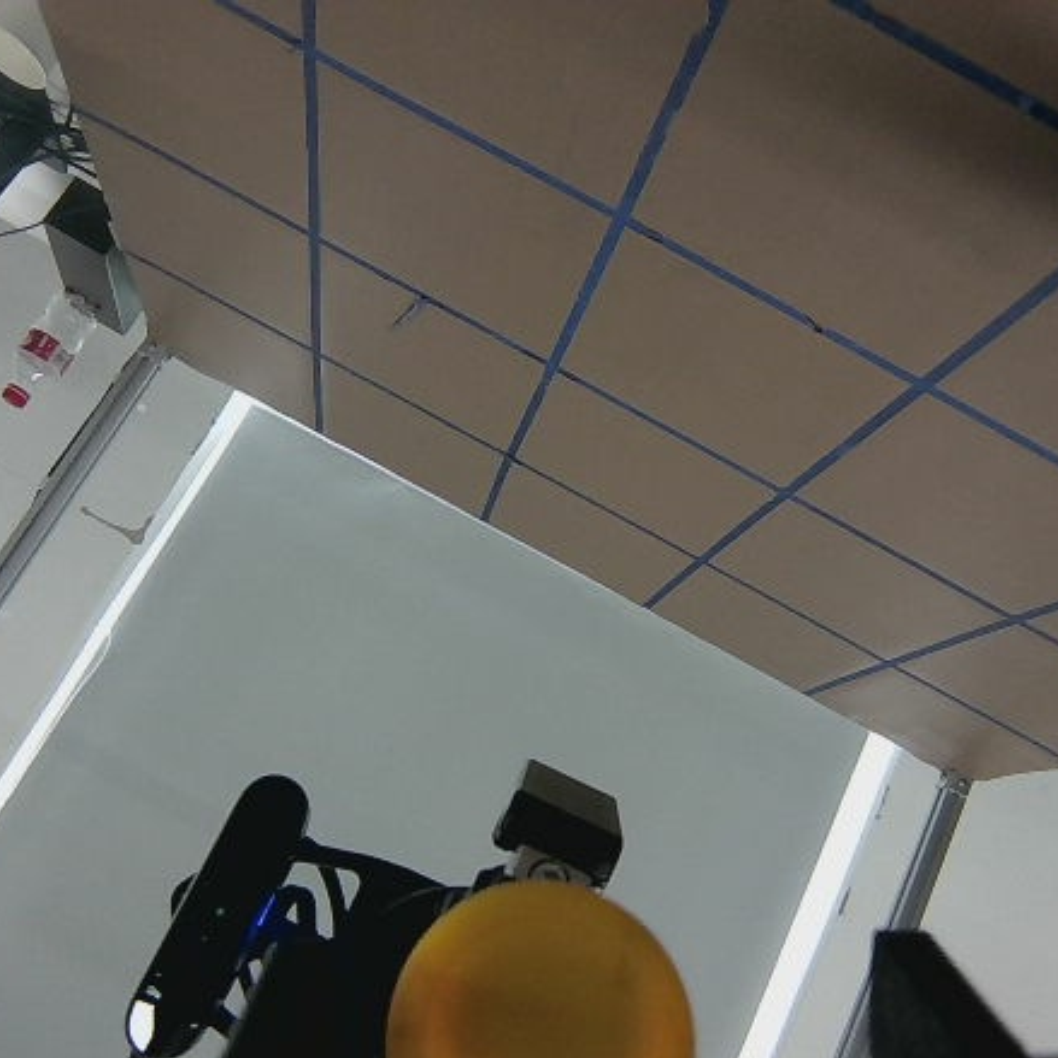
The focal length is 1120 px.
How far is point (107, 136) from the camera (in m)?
0.995
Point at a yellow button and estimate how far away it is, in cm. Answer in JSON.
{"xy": [538, 1037], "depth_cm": 14.4}
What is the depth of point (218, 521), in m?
2.571
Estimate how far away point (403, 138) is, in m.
0.798
